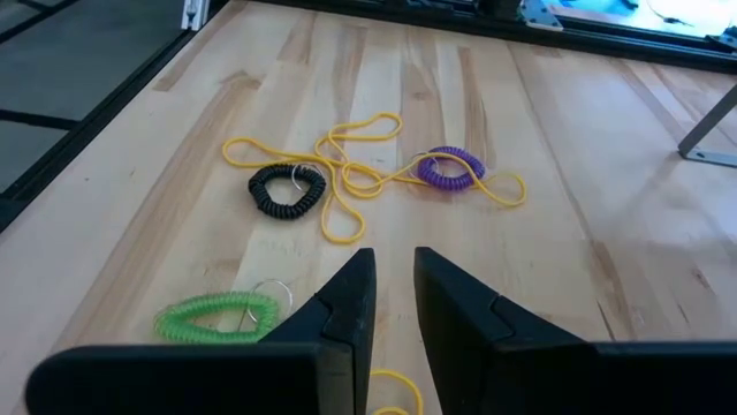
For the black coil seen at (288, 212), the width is 5.0 cm.
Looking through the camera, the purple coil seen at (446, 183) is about 28.3 cm away.
